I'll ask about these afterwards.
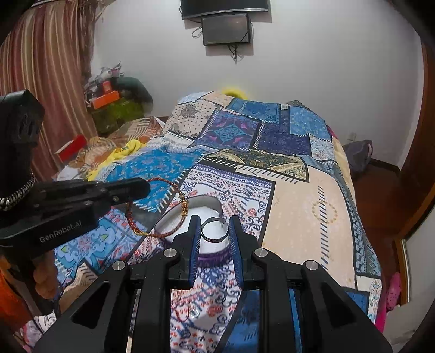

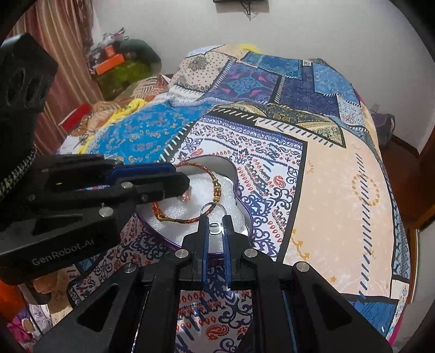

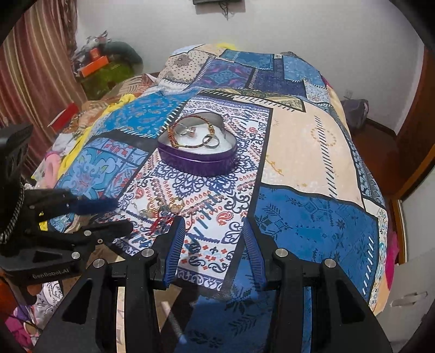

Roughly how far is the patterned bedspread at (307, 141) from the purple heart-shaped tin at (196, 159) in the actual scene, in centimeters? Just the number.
19.2

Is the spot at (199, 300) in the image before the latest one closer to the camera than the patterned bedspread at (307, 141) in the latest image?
yes

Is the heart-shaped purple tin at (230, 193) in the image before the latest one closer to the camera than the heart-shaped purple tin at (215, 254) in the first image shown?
yes

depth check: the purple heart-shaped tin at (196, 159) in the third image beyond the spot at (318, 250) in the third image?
yes

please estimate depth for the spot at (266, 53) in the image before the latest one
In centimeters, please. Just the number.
100.9

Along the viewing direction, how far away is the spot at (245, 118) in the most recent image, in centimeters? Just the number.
28.5

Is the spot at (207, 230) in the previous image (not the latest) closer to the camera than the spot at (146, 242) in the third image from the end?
yes

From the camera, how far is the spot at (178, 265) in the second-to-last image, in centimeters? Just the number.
6.9

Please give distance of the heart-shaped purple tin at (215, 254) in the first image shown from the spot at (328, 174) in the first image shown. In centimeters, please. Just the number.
37.5

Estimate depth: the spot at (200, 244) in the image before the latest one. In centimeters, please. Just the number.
8.6

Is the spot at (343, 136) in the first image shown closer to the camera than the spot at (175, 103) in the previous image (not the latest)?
no

